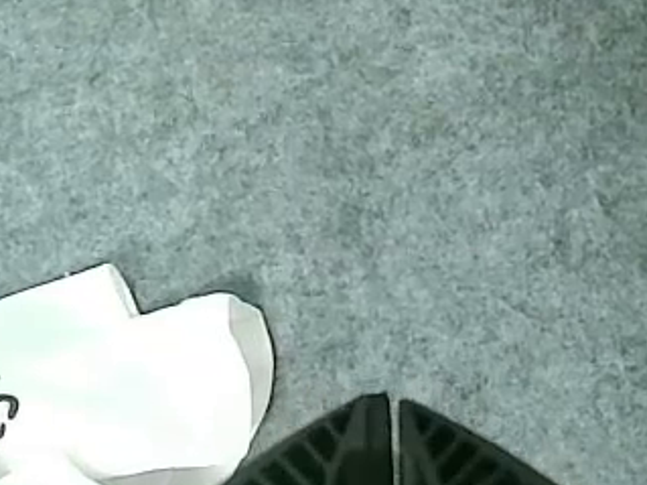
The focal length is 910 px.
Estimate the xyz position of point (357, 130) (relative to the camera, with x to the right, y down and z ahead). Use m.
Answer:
(0.011, -0.035, 0.288)

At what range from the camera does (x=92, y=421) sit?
276 millimetres

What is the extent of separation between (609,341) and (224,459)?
0.124 m

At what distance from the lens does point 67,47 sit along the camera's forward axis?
316mm

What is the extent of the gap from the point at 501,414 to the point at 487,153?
80mm

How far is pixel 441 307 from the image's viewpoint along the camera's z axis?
279 mm

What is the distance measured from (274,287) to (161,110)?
6.8 cm

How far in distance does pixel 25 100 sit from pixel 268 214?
0.092 m

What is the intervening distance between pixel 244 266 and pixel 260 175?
0.097 ft

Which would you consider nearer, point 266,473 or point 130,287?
point 266,473

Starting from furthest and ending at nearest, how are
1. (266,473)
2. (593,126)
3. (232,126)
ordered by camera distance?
(232,126)
(593,126)
(266,473)

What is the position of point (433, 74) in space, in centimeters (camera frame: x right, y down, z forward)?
(3.4, -5.2, 28.2)

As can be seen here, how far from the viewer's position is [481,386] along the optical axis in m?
0.276

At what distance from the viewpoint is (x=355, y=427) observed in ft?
0.403

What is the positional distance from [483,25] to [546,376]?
0.109 metres

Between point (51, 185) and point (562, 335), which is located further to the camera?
point (51, 185)

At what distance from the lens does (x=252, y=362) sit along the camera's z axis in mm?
293

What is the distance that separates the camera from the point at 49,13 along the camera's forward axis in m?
0.318

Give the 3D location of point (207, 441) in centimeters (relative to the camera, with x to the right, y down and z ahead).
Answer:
(-3.5, 6.0, 28.2)

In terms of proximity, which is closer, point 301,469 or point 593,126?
point 301,469

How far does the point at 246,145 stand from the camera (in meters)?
0.298

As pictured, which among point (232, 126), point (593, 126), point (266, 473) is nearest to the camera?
point (266, 473)

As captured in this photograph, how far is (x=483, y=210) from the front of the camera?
0.276 m
